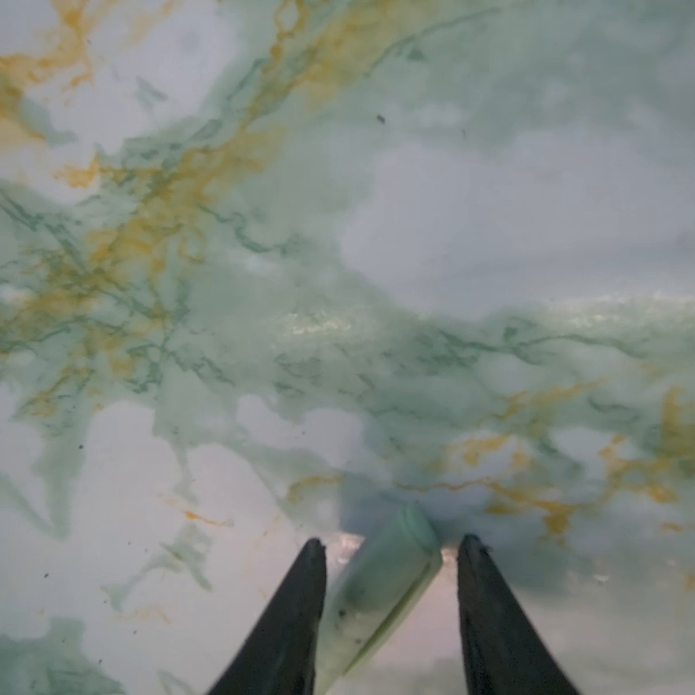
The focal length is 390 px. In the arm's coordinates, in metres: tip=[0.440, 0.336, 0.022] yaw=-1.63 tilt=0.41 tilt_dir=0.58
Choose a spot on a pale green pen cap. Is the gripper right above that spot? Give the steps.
Pale green pen cap: pixel (381, 590)
Spot straight below the gripper: (387, 558)
Gap right in the image ≈ 0.000 m
Gap up in the image ≈ -0.005 m
Image right, in the arm's axes = (cos(yaw), sin(yaw)) = (cos(-1.63), sin(-1.63)) = (-0.059, -0.998)
Image up, in the arm's axes = (-sin(yaw), cos(yaw)) = (0.998, -0.059)
Move = gap right × image right + gap up × image up = 0.000 × (-0.059, -0.998) + (-0.005) × (0.998, -0.059) = (-0.005, 0.000) m
Goal = tip + move = (0.440, 0.336) + (-0.005, 0.000) = (0.435, 0.336) m
Distance to move = √((-0.005)² + 0.000²) = 0.005 m
Lined up (within 0.02 m)? 0.005 < 0.02, so yes
